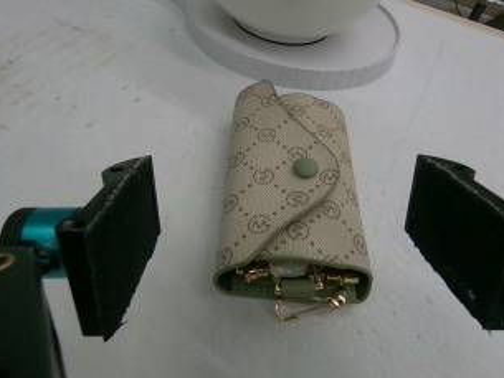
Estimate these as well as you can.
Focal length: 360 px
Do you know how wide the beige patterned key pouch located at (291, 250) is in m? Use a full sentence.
The true width of the beige patterned key pouch located at (291, 250) is 0.055 metres.
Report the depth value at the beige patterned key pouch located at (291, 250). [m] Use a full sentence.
Seen from the camera, the beige patterned key pouch located at (291, 250) lies at a depth of 0.129 metres.
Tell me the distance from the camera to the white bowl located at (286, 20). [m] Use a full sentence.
The white bowl located at (286, 20) is at a depth of 0.216 metres.
